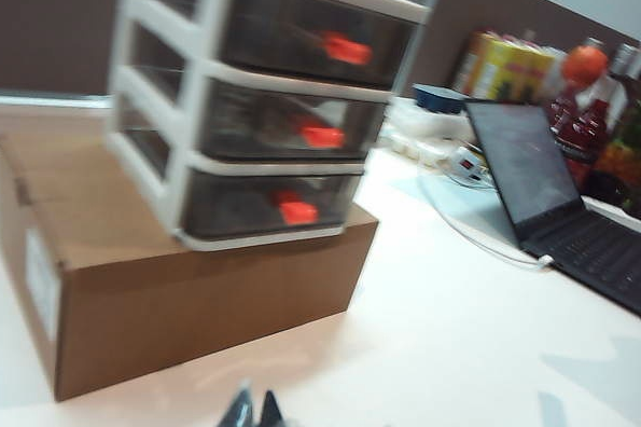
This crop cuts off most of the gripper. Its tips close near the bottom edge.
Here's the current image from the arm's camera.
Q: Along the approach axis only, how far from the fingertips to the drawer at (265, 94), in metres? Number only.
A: 0.199
